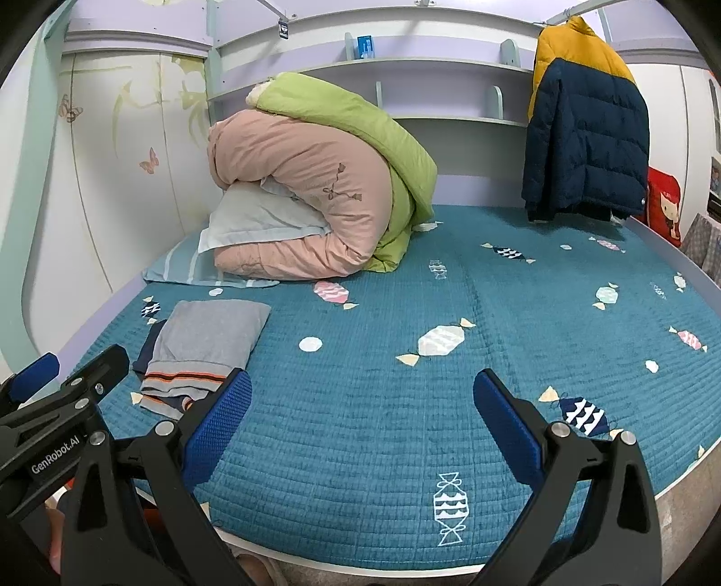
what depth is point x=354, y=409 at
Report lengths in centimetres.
Around 37.5 centimetres

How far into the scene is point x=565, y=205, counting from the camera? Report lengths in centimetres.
Around 70.8 centimetres

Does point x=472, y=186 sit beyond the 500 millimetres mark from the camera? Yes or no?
Yes

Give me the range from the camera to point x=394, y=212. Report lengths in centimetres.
Around 68.3 centimetres

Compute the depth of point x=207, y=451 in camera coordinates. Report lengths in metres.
Around 0.070 metres

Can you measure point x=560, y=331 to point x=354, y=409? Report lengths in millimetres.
Around 421 millimetres

